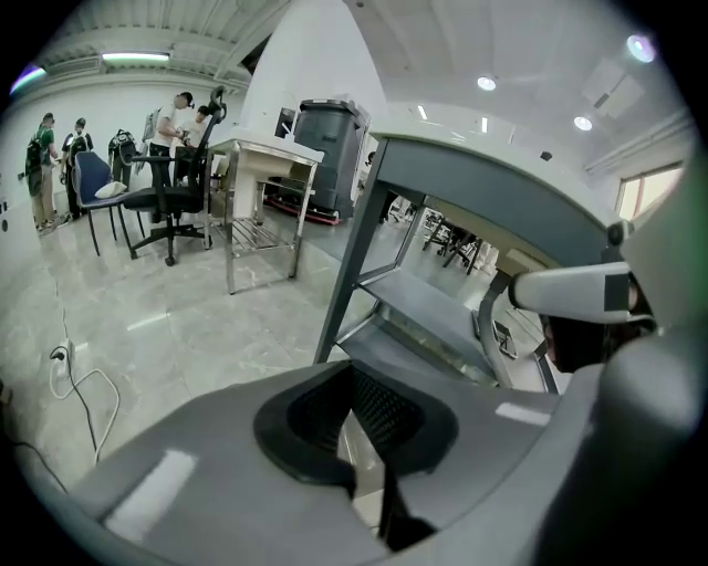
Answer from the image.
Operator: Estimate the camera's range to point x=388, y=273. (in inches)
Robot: 22.0
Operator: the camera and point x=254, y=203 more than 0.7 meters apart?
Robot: yes
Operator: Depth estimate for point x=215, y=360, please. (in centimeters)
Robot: 50.2
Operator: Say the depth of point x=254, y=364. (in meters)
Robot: 0.556
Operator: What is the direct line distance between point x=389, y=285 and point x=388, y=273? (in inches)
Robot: 3.3
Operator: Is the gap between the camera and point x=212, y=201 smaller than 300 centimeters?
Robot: yes
